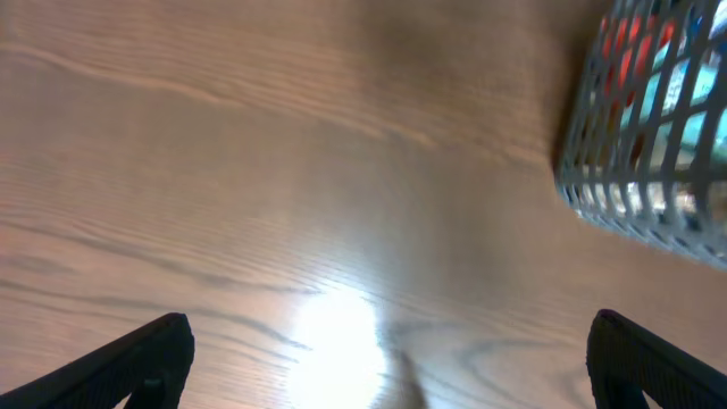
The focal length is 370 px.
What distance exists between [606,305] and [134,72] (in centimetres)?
58.6

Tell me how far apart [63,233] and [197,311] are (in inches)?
7.14

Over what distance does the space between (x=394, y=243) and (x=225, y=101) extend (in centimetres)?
24.6

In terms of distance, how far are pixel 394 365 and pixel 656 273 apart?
30.2 cm

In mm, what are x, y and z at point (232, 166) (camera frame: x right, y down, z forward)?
(-149, -43, 413)

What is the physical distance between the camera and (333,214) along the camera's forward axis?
1.343ft

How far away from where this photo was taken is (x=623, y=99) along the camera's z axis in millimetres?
271

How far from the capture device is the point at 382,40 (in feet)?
1.320

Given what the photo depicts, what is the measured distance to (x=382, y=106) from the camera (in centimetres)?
40.4

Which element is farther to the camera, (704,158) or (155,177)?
(155,177)

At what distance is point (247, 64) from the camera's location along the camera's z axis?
16.10 inches

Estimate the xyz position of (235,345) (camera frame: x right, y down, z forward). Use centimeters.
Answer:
(-14.8, 16.0, 41.8)

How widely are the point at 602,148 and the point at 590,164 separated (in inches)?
0.79

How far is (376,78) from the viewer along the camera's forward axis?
40.4 centimetres

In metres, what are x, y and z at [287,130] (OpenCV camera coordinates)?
(-0.086, -0.083, 0.409)

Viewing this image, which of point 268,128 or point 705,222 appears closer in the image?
point 705,222

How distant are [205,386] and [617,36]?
547 mm

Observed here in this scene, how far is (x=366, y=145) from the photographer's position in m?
0.406

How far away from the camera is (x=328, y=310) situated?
0.412 metres

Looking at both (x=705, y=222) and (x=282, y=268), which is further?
(x=282, y=268)

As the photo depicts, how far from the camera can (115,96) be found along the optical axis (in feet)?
1.364
